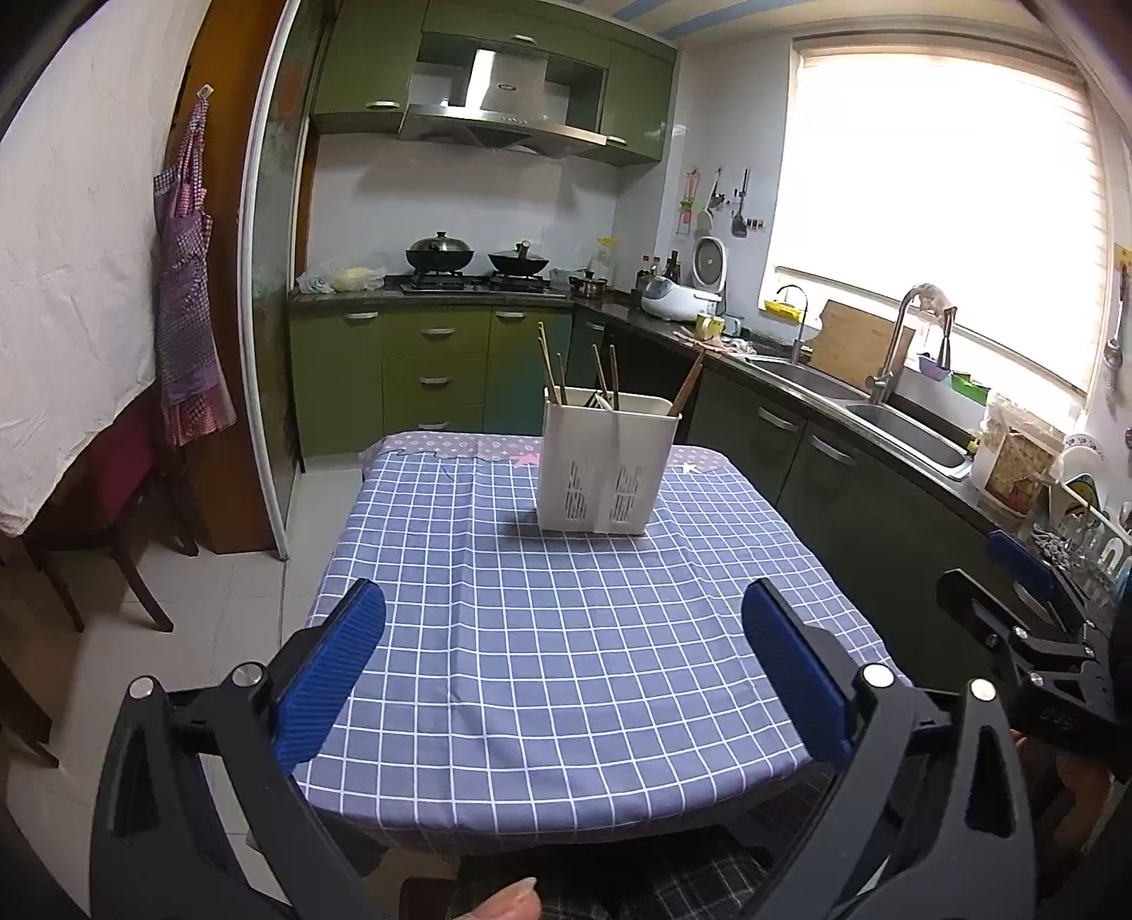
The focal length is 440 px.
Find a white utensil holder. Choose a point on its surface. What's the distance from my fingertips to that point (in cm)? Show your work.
Where the fingertips would meet: at (561, 576), depth ≈ 13.1 cm
White utensil holder: at (603, 461), depth ≈ 47.2 cm
Forward = object depth - fingertip depth = 47.2 - 13.1 = 34.1 cm
Right of the fingertips ≈ 4.4 cm
Down from the fingertips ≈ -3.6 cm
Total distance = √(forward² + right² + down²) = √(34.1² + 4.4² + (-3.6)²) = 34.6 cm
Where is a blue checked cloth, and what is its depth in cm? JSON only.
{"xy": [548, 688], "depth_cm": 32.1}
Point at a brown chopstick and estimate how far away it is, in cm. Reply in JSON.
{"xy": [673, 410], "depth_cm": 46.5}
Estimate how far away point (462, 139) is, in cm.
171.7
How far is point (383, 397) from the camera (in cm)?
180.1
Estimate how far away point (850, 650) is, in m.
0.368
